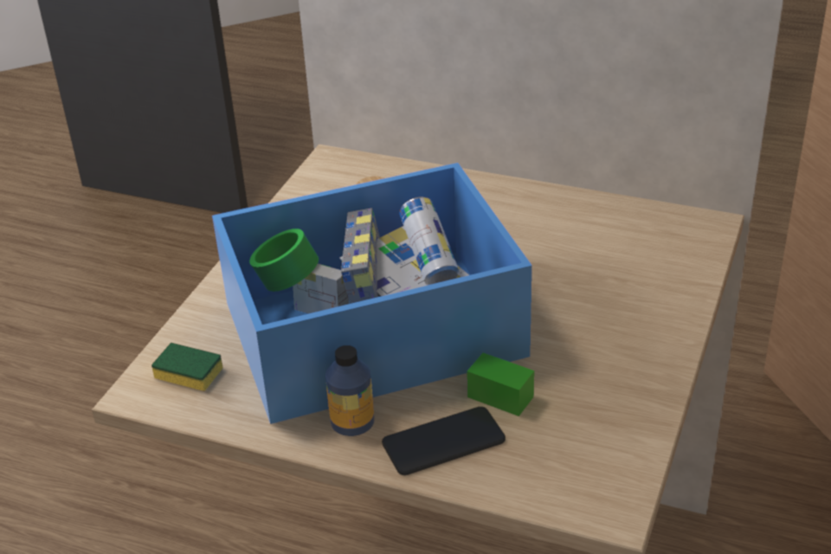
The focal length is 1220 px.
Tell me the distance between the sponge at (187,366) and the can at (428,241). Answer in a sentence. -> It comes to 0.40 meters.
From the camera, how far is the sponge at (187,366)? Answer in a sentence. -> The depth is 1.80 meters.
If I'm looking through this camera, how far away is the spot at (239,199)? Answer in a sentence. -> The depth is 3.48 meters.
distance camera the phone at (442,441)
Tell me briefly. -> Somewhere near 1.68 meters.
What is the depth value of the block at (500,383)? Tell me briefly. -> Somewhere near 1.71 meters.
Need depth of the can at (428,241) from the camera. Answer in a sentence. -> The camera is 1.78 meters from the can at (428,241).
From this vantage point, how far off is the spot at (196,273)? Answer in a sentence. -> It's about 3.31 meters away.
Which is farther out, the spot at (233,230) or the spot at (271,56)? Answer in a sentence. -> I think the spot at (271,56).
